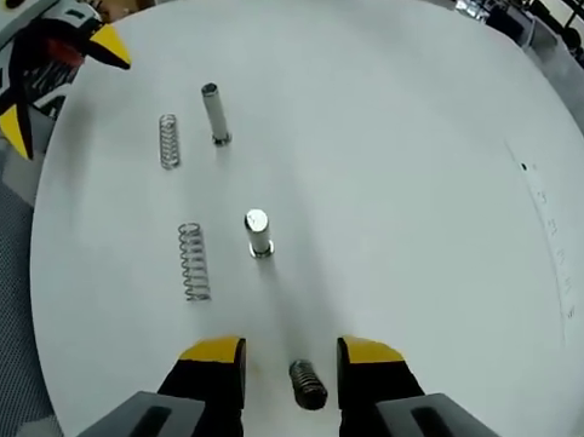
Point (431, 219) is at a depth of 193 mm.
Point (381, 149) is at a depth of 214 mm.
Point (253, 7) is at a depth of 307 mm.
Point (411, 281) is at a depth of 174 mm.
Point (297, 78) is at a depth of 240 mm.
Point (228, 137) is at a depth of 200 mm.
